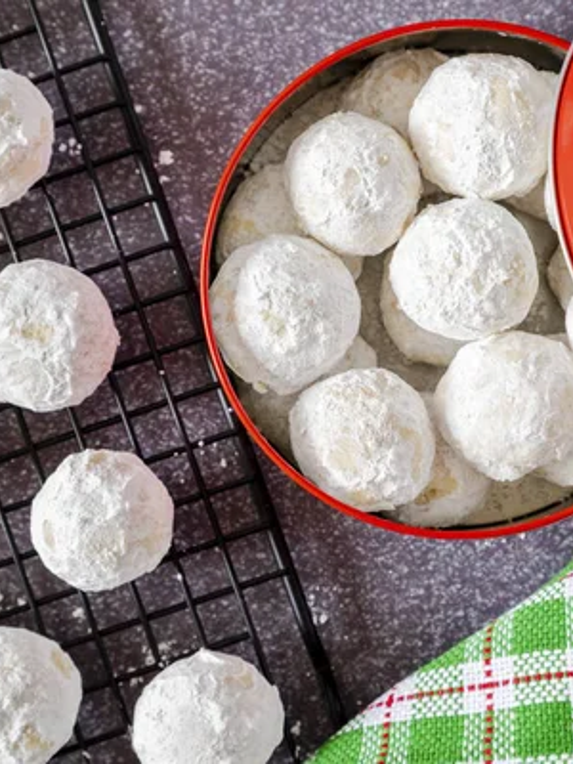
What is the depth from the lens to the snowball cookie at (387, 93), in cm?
49.5
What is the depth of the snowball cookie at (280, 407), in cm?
49.9
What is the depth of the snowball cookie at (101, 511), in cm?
47.1
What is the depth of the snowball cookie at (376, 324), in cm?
50.9
